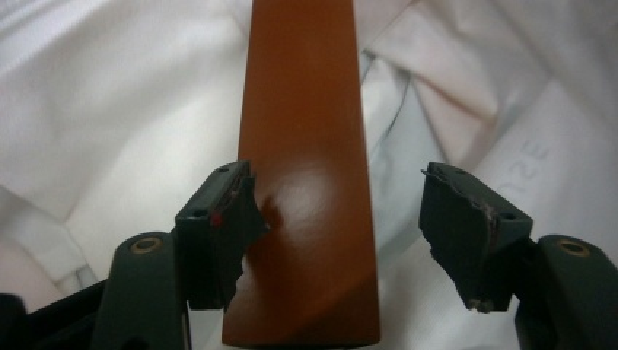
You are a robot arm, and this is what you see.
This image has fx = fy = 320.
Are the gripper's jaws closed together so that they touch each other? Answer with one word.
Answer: No
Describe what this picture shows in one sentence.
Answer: A robot gripper's two dark, worn jaws are open on either side of a long, glossy reddish-brown bar lying on crumpled whitish fabric.
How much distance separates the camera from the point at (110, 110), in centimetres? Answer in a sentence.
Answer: The estimated depth of the point at (110, 110) from the camera is 17.5 cm.
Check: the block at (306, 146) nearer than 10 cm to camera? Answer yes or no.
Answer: No
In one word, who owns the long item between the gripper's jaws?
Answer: Unknown
